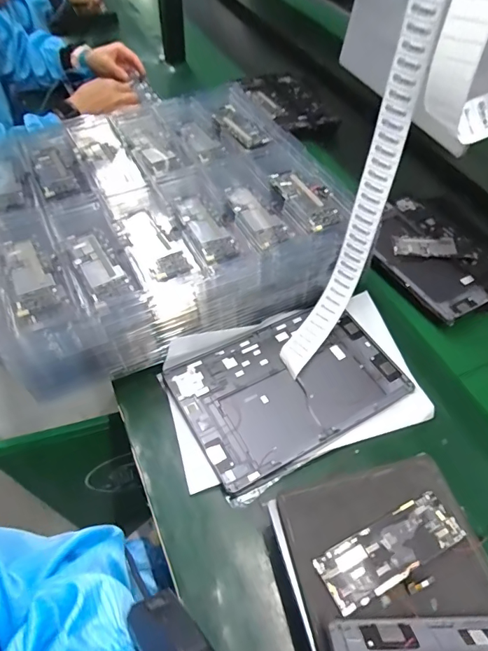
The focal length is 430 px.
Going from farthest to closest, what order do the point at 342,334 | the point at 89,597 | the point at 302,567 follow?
the point at 342,334 → the point at 302,567 → the point at 89,597

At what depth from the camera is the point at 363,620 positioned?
29.5cm

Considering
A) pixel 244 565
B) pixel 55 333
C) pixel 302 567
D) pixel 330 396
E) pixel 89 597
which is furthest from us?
pixel 330 396

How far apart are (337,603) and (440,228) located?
1.910ft

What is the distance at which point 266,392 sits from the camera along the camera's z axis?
49.7cm

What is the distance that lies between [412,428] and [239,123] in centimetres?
51.6

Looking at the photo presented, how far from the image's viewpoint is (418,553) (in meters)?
0.328

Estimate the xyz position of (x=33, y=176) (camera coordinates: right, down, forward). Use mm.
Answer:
(-282, -198, 608)

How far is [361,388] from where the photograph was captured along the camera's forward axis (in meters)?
0.501

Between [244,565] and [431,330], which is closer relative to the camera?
[244,565]

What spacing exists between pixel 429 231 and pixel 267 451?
1.491ft

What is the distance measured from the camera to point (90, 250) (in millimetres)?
508

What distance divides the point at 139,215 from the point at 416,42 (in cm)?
33.5

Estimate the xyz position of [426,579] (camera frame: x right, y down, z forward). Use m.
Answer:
(0.143, 0.199, 0.315)

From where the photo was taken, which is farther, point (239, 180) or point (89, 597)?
point (239, 180)

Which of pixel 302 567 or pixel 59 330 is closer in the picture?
pixel 302 567

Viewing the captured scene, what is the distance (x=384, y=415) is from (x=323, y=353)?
4.20 inches

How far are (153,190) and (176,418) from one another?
0.957 feet

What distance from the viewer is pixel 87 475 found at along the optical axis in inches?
30.08

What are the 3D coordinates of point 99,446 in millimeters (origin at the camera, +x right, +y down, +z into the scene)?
(-246, 209, 728)

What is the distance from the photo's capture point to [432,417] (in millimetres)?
475

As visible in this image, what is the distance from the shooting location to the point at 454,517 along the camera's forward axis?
1.135 feet

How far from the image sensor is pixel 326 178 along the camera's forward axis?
22.90 inches
